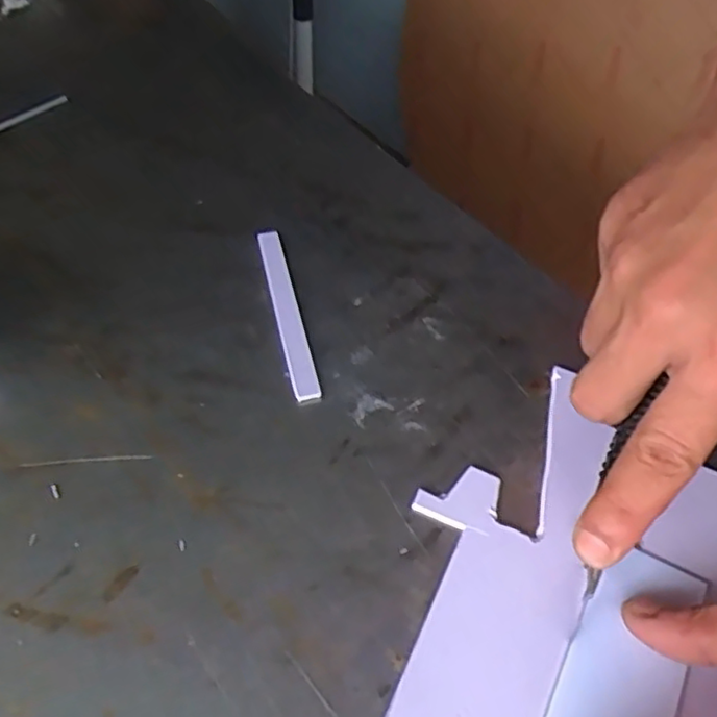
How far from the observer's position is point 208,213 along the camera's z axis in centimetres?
37.9

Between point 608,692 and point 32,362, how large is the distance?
27.9cm

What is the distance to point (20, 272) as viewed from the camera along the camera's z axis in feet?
1.162

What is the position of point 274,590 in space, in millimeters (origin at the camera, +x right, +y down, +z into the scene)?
(-32, 88, 258)

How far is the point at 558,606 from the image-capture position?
25.4 centimetres

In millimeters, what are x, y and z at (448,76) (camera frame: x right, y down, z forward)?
(168, -526, 1268)

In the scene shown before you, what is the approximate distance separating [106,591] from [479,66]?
117.2 cm

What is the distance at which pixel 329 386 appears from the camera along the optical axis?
0.314 m

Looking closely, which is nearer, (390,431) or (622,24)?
(390,431)

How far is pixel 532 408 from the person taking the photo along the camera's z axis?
309 millimetres

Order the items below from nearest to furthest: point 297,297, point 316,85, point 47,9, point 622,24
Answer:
1. point 297,297
2. point 47,9
3. point 622,24
4. point 316,85

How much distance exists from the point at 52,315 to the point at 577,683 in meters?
0.282

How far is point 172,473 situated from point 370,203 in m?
0.191

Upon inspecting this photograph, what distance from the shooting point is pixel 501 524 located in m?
0.273

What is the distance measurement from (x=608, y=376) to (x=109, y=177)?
29.9 cm

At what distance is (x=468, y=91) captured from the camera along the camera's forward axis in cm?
123.5

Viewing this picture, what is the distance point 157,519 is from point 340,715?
102 millimetres

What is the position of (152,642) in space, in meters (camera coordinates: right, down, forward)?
(-0.075, 0.103, 0.247)

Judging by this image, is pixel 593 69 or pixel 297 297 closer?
pixel 297 297

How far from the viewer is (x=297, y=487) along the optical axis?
0.929 feet

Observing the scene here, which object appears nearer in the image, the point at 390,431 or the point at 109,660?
the point at 109,660

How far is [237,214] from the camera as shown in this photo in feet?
1.241

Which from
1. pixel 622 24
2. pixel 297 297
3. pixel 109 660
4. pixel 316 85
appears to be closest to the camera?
pixel 109 660
